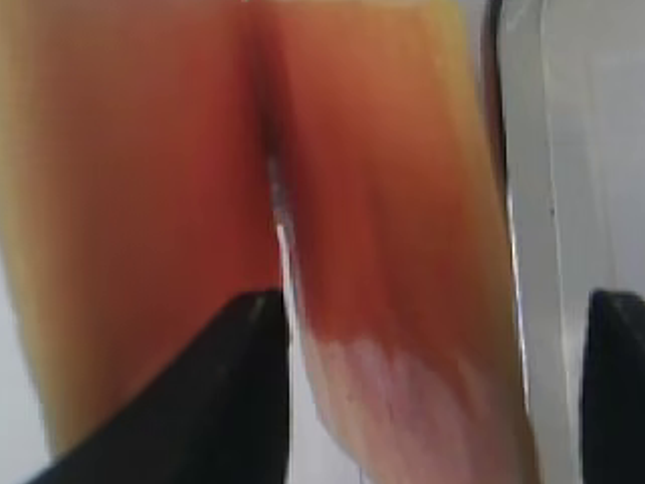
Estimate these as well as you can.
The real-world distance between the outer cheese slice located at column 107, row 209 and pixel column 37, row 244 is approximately 1 cm.
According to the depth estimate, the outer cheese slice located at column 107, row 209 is 11 cm from the camera.
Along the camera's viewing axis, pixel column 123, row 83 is 12 cm out.
